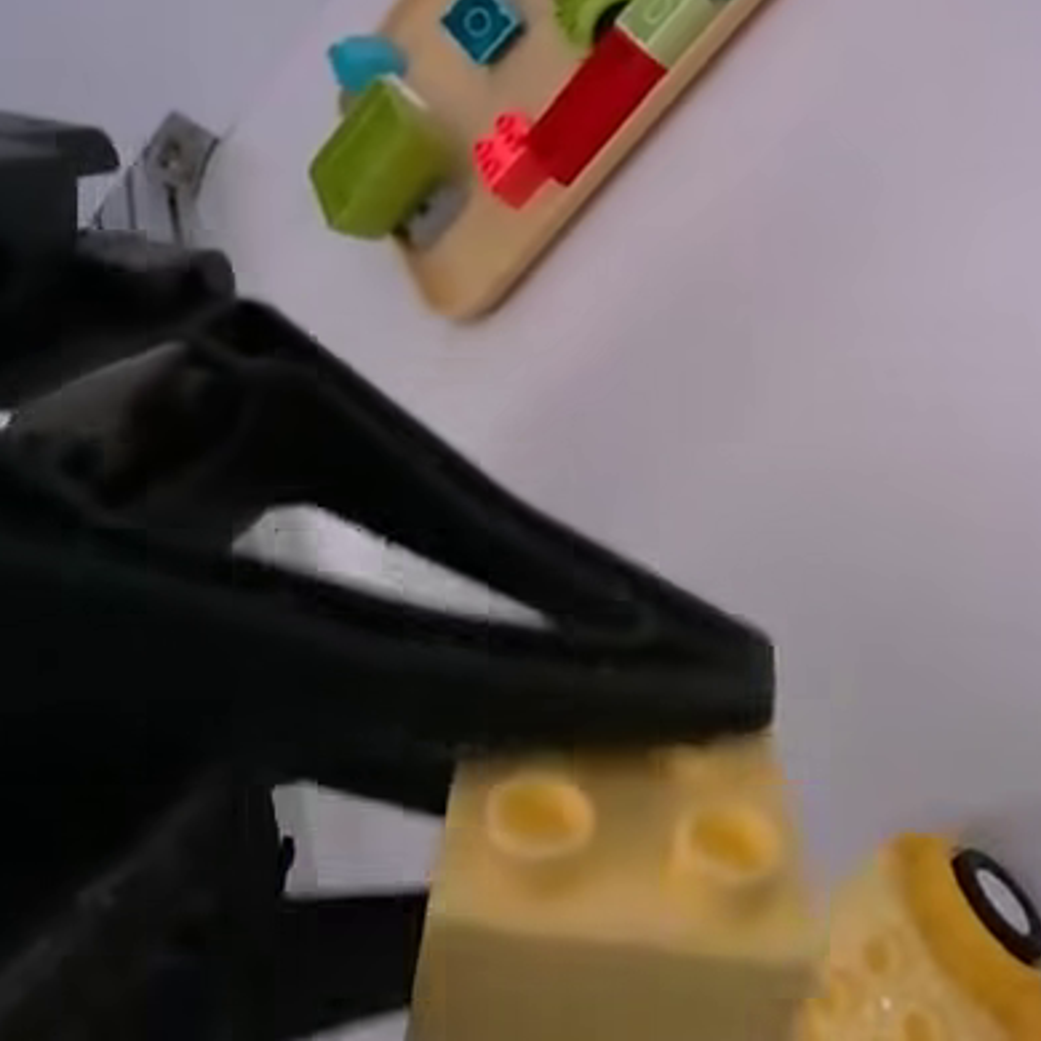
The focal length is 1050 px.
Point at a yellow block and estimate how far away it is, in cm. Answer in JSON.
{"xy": [617, 911], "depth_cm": 7.9}
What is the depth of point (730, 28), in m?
0.419
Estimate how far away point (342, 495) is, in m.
0.122
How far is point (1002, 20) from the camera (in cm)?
34.3
